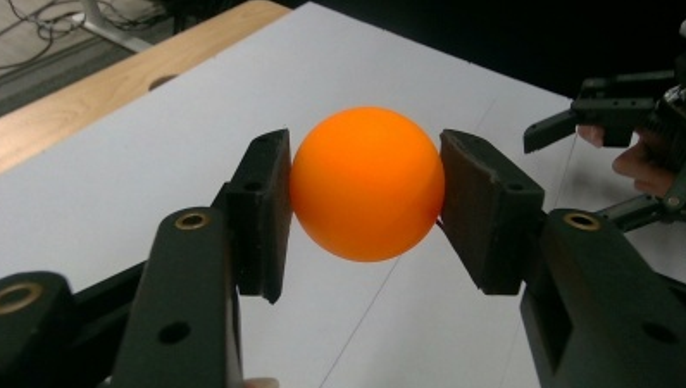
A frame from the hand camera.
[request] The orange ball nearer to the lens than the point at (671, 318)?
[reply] no
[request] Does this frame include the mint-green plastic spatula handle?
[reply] no
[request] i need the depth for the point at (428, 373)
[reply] approximately 22.9 cm
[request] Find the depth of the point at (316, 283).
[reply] approximately 26.0 cm
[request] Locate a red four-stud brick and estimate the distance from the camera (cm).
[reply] I don't see the red four-stud brick anywhere in the frame.
